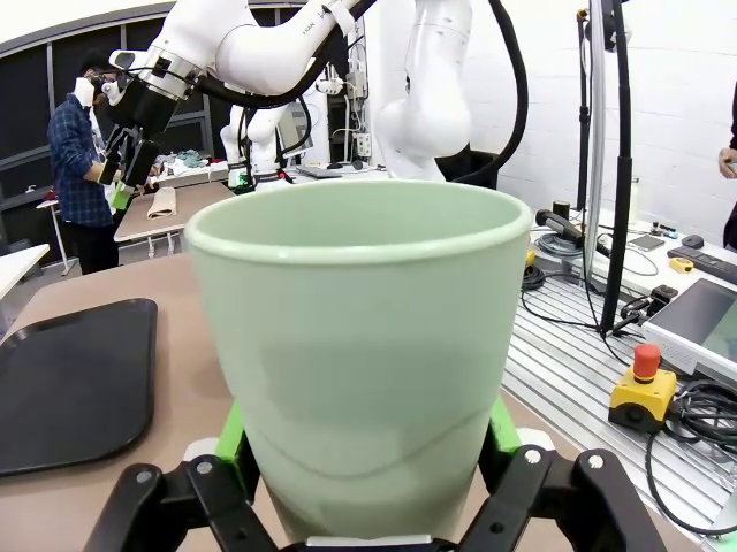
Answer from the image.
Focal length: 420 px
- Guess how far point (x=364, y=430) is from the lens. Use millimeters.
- Around 81 millimeters.
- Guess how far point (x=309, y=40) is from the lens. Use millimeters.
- Around 489 millimeters.
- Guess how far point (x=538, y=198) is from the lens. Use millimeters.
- Around 2950 millimeters.
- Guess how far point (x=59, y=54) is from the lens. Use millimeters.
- Around 3217 millimeters.
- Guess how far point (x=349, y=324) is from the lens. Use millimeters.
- Around 70 millimeters.
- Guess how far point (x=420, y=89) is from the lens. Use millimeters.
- Around 668 millimeters.
